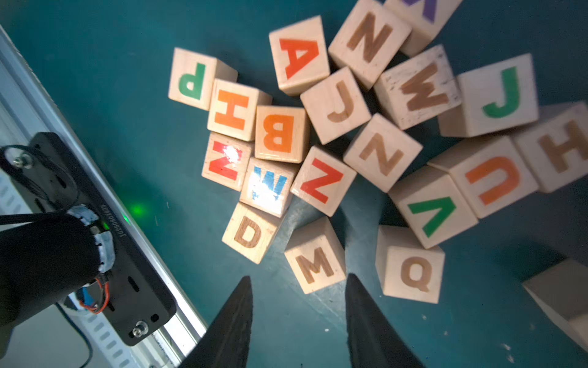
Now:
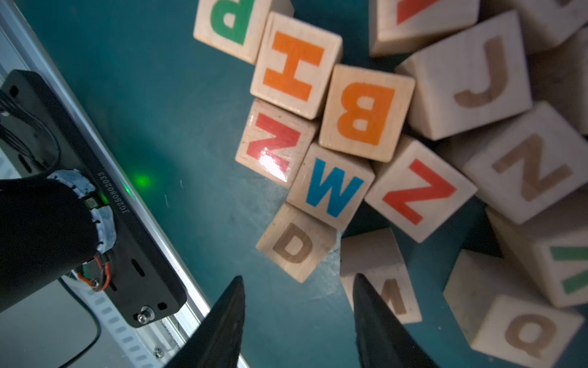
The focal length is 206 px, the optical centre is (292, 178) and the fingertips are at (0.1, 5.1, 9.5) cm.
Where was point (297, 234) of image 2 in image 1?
[250, 224]
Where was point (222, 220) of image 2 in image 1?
[202, 230]
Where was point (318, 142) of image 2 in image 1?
[254, 155]
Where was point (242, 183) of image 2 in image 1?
[214, 197]
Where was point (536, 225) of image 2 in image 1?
[399, 193]
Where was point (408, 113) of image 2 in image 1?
[306, 130]
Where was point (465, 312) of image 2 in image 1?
[382, 270]
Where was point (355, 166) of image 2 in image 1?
[280, 168]
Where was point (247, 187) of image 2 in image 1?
[219, 200]
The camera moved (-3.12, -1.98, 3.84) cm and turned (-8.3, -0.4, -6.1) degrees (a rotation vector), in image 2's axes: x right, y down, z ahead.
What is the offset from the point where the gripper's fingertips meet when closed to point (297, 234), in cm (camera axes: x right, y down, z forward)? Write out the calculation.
Same point in image 1: (250, 224)
Lens distortion: small
Without the rotation = (250, 224) rotated by (8.3, 0.4, 6.1) degrees = (249, 189)
Shift in x = 249 − 297 = -48 px
Pixels from centre = 249 − 292 = -43 px
Depth = (focal length × move right − pixels from centre × move ahead) ÷ shift = (206 × (-3.12) − (-43) × 3.84) ÷ (-48) = (-642.72 − (-165.12)) ÷ (-48) = -477.6 ÷ (-48) = 10.0 cm
Right of the camera ≈ 0.3 cm
Down from the camera ≈ 2.5 cm
From the fingertips = (right, down, depth) − fingertips = (0.3, 2.5, 10.0) − (0.1, 5.1, 9.5) = (0.2, -2.6, 0.5) cm
Between the fingers? no
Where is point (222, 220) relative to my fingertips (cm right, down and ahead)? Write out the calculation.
Same point in image 1: (202, 230)
Lens distortion: small
Without the rotation = (202, 230) rotated by (8.3, 0.4, 6.1) degrees = (202, 190)
Shift in y = 190 − 220 = -30 px
Pixels from centre = 190 − 178 = 12 px
Depth = (focal length × move down − pixels from centre × move ahead) ÷ shift = (206 × (-1.98) − 12 × 3.84) ÷ (-30) = (-407.88 − 46.08) ÷ (-30) = -453.96 ÷ (-30) = 15.1 cm
Right of the camera ≈ -5.1 cm
Down from the camera ≈ 2.9 cm
From the fingertips = (right, down, depth) − fingertips = (-5.1, 2.9, 15.1) − (0.1, 5.1, 9.5) = (-5.2, -2.2, 5.6) cm
Between the fingers? no
